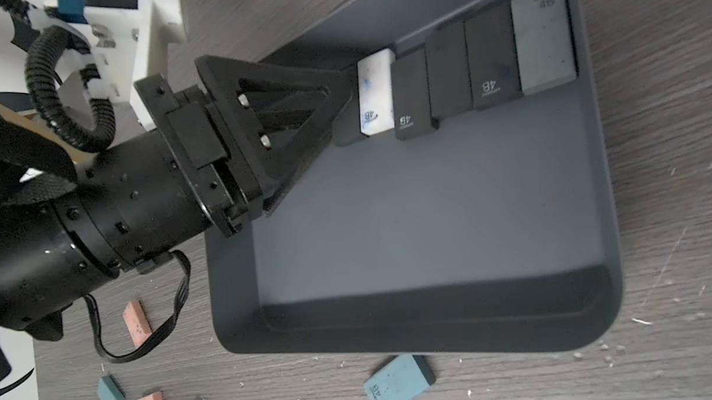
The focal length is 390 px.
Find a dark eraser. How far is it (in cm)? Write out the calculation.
Location: (490, 37)
Endpoints: (487, 10), (497, 104)
Size in the image = √((497 - 487)² + (104 - 10)²) = 95 px
Actual size ≈ 4.9 cm
Distance from the camera = focal length · actual size / size in the image = 390 · 4.9 / 95 = 20.1 cm
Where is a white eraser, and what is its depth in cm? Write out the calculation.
Location: (377, 103)
Endpoints: (376, 53), (376, 133)
Size in the image = 133 - 53 = 80 px
Actual size ≈ 4.8 cm
Distance from the camera = focal length · actual size / size in the image = 390 · 4.8 / 80 = 23.4 cm
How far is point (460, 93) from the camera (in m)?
0.22
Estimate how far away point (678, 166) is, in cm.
17.6
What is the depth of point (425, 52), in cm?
23.4
